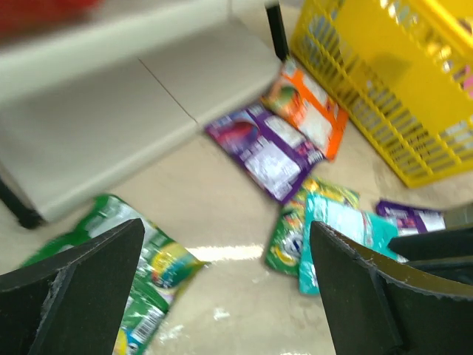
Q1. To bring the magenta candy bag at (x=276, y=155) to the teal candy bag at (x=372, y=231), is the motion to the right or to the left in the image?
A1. right

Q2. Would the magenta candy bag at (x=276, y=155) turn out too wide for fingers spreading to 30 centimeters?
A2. no

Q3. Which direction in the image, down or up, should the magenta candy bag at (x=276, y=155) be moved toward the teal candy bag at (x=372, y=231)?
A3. down

